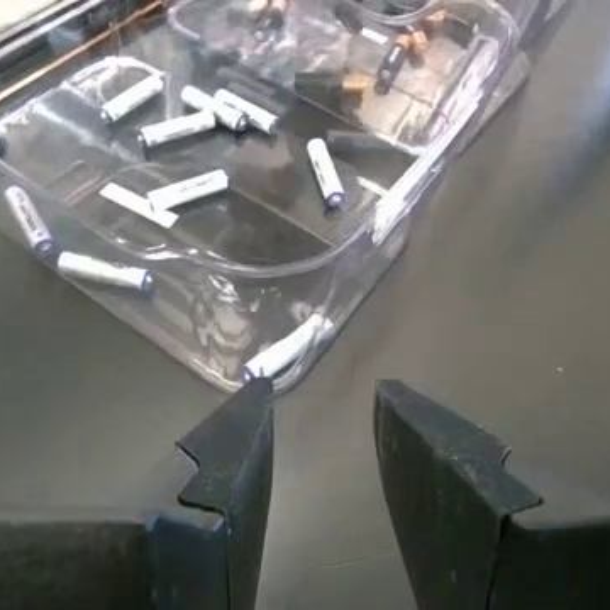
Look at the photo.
Would the right arm have the shorter reach to the slim battery at <21, 205>, if arms stood at the photo's left and right edges?
no
On a round trip from its current spot to the slim battery at <21, 205> and back, does the gripper's return leg head left in the camera view?
no
To slide the white battery at <209, 183> away from the centre of the photo, which side of it should you push on, right or left?
right
